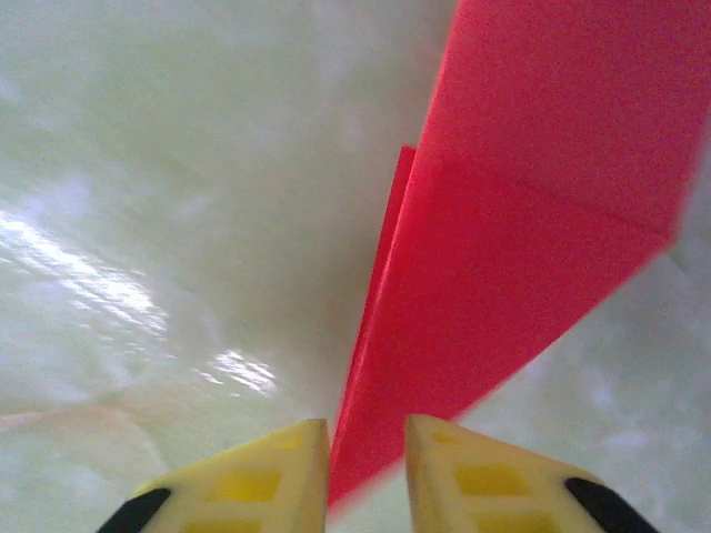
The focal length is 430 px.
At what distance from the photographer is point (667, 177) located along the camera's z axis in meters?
0.139

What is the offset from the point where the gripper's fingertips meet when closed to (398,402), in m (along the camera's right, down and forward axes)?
(0.011, 0.006, 0.044)

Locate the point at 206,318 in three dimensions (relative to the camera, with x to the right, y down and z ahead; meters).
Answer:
(-0.040, 0.013, 0.114)

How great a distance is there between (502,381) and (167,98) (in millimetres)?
130

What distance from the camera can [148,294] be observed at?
10.9 cm

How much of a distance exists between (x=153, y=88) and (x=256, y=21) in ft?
0.091

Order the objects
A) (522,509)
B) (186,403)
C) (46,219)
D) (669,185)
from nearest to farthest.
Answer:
(522,509) → (46,219) → (186,403) → (669,185)

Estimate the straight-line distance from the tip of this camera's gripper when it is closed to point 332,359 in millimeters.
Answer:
37

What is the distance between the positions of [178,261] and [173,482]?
58 mm

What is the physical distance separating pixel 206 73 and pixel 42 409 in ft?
0.309

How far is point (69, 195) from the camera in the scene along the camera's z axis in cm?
9.8

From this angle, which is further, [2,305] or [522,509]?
[2,305]

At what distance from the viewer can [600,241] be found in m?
0.140

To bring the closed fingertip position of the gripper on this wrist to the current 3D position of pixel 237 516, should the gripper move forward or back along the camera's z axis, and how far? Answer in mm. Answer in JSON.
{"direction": "back", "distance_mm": 34}

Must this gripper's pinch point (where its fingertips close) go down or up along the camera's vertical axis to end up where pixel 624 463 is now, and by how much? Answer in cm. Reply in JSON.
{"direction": "down", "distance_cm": 4.4}

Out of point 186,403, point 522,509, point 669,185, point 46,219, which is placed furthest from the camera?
point 669,185

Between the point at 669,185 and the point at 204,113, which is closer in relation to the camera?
the point at 204,113

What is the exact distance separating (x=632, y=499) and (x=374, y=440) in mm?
130

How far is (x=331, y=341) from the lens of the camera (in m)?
0.126

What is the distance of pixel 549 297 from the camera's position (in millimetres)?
141

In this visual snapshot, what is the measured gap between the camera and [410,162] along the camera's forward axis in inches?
4.61

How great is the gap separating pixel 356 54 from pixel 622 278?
0.376ft

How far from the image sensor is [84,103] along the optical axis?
9.4 cm

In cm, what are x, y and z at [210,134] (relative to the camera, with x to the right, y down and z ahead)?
(-3.5, -3.2, 10.2)

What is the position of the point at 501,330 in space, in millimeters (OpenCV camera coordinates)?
(46, 20, 139)

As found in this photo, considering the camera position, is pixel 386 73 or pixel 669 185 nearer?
pixel 386 73

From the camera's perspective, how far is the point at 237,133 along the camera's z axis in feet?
0.341
